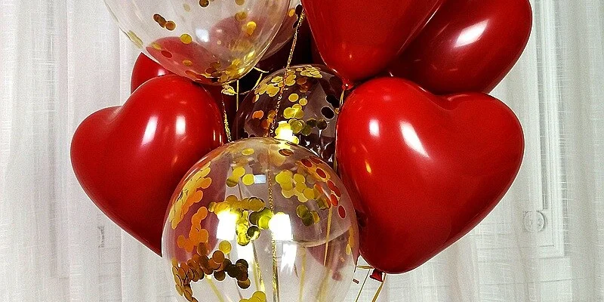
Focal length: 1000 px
farther of the red heart balloon at x=422, y=167 and pixel x=75, y=27:
pixel x=75, y=27
pixel x=494, y=19 z-depth (meters):
1.50
pixel x=431, y=80 observed depth (meters):
1.53
pixel x=185, y=154 z-depth (meters):
1.48
